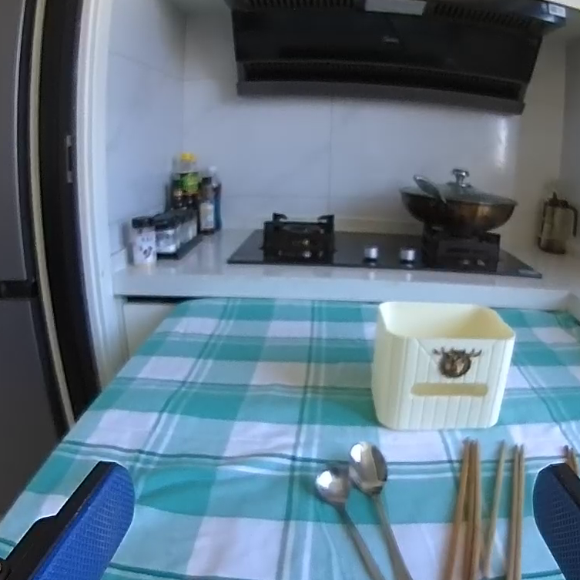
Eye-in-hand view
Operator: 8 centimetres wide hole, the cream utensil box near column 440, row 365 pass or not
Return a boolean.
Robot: false
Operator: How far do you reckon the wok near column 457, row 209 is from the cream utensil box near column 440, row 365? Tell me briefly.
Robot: I'd say 66.8 centimetres.
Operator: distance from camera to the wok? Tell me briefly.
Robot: I'd say 108.6 centimetres.
